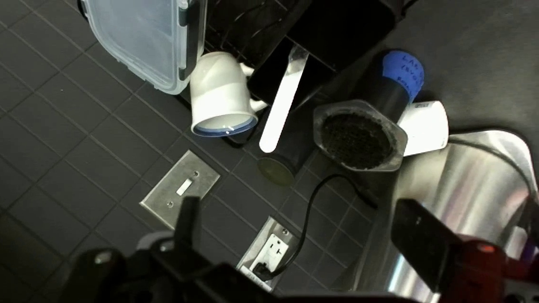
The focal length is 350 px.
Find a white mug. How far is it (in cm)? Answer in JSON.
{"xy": [221, 95], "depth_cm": 44.3}
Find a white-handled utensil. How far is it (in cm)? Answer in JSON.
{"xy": [282, 103], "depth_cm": 34.1}
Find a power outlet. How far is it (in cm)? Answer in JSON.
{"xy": [268, 253], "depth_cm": 52.9}
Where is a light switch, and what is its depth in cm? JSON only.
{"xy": [180, 189], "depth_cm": 52.1}
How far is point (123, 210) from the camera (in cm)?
48.9
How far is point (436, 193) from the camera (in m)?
0.413
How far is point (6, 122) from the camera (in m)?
0.476
